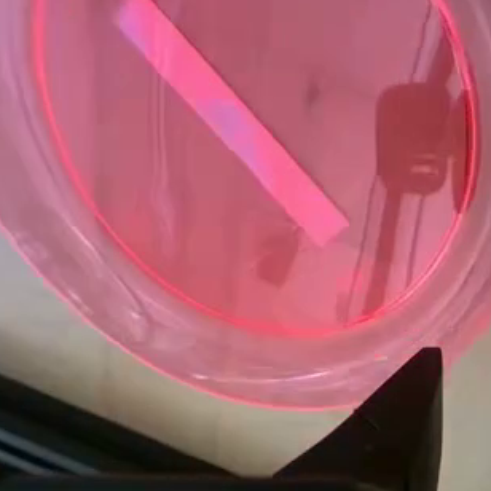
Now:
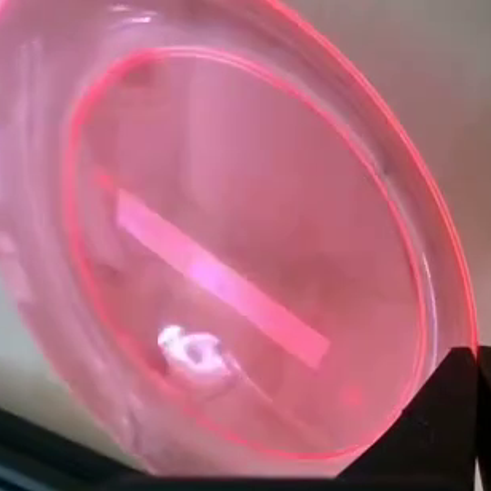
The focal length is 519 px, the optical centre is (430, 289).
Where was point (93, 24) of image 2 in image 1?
out of view
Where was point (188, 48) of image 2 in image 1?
out of view
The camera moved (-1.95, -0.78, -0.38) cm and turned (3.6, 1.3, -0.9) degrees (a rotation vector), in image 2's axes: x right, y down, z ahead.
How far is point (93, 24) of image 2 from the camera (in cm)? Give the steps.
Same point in image 1: out of view, so can't triangulate
Estimated depth ≈ 13.0 cm
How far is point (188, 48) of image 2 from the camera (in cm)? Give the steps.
Same point in image 1: out of view, so can't triangulate
Estimated depth ≈ 12.7 cm
